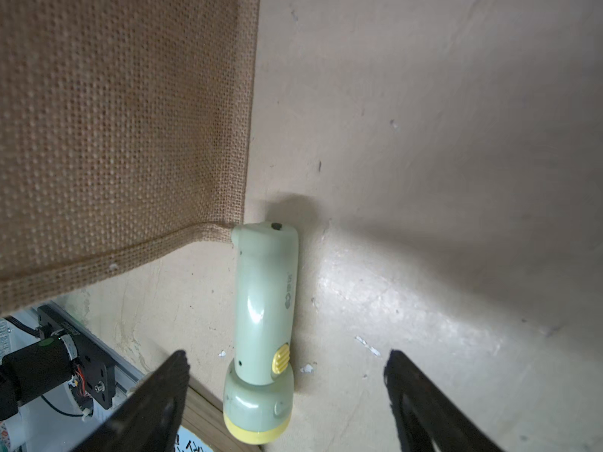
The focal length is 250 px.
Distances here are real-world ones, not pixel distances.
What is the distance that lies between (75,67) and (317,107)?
10.6cm

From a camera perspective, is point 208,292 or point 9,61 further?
point 208,292

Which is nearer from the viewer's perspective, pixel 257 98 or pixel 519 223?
pixel 519 223

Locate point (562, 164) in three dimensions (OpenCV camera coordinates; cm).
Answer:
(10.2, -2.3, 10.5)

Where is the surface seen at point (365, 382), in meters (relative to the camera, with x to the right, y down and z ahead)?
(0.038, 0.089, 0.158)

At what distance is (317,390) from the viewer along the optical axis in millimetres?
175

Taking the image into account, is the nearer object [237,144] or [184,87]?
[184,87]

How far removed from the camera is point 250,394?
0.15 m

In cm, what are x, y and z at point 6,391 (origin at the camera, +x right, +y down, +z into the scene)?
(-34.0, 17.8, 27.5)

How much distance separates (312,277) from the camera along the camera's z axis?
16.2cm

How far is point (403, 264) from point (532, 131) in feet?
0.24

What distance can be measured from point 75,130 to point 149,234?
54 millimetres

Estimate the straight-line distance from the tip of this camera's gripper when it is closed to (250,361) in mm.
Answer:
61

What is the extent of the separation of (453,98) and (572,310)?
0.10 m

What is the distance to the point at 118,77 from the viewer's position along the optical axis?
9.9 cm

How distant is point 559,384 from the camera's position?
0.12 m

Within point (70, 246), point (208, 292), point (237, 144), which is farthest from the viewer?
point (208, 292)

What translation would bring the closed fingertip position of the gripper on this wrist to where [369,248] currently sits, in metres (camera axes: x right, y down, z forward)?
(0.042, -0.039, 0.047)

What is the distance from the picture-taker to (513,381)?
12.4 cm

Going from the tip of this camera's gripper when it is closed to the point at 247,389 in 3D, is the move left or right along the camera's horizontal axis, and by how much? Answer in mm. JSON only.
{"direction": "left", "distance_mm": 27}

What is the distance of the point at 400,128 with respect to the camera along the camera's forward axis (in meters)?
0.13

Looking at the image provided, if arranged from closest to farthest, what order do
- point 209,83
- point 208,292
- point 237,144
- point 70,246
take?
point 70,246, point 209,83, point 237,144, point 208,292

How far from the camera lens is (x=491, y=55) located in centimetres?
10.8

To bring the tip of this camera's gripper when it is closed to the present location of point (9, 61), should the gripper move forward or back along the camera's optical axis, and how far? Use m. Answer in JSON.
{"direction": "back", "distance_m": 0.023}

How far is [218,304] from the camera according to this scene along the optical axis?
20.6cm

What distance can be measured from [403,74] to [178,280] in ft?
0.72
